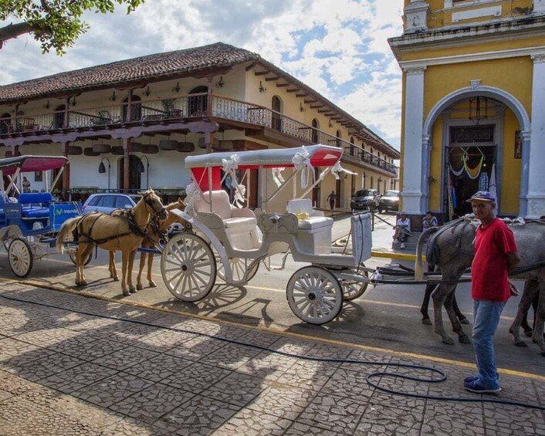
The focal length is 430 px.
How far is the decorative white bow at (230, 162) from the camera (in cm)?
649.6
